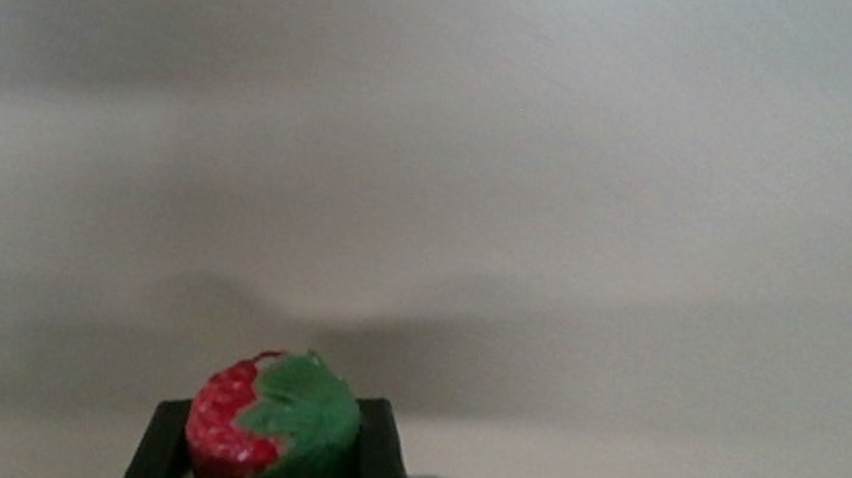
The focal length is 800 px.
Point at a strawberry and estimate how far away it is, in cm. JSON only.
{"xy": [274, 419], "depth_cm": 13.7}
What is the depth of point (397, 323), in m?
0.184
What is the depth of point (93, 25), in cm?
16.8
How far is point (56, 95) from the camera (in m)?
0.172
